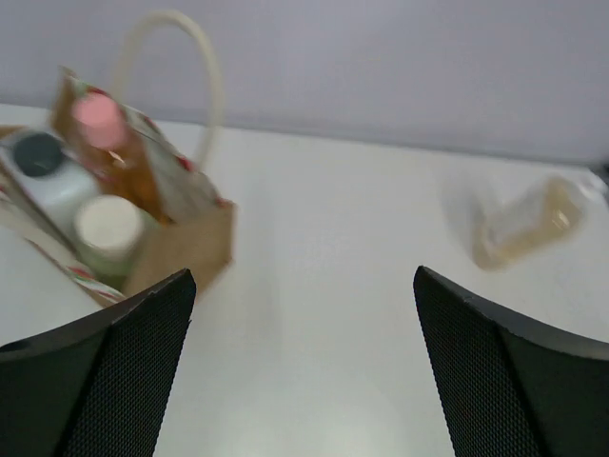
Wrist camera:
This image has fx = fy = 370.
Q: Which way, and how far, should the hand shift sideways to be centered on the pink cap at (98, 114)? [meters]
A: I'd say 0.160 m left.
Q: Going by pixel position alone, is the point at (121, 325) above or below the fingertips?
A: The point at (121, 325) appears below the fingertips in the shot.
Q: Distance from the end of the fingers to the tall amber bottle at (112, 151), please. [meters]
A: roughly 0.235 m
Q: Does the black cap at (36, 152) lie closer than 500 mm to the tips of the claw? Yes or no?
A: yes
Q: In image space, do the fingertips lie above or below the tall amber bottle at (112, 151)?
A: The fingertips appear below the tall amber bottle at (112, 151) in the picture.
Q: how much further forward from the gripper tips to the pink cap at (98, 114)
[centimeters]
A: The pink cap at (98, 114) is 17.2 cm ahead.
